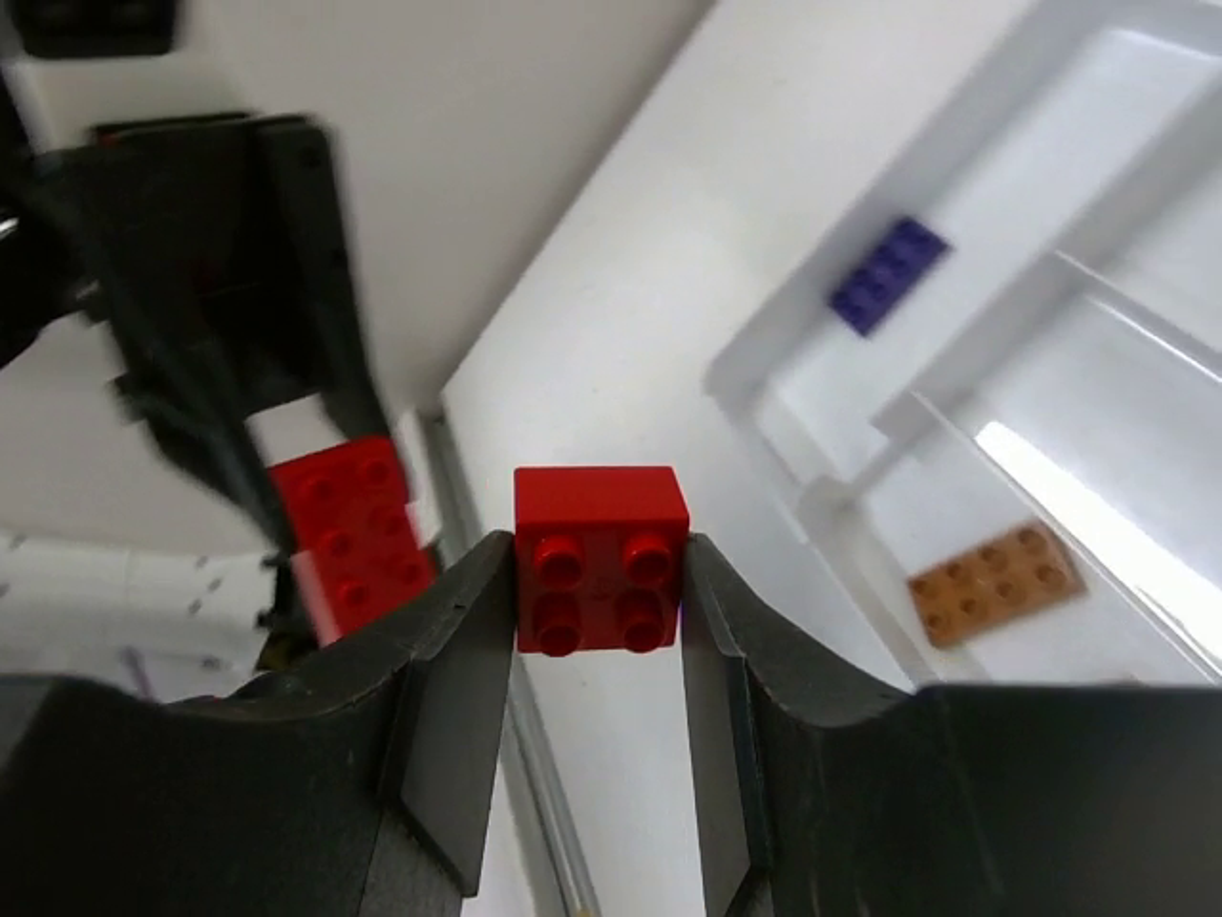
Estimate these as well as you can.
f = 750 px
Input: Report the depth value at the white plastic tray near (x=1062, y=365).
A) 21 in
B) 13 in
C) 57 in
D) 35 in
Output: B
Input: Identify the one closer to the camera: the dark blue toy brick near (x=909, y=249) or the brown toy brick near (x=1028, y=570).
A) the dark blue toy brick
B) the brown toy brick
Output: B
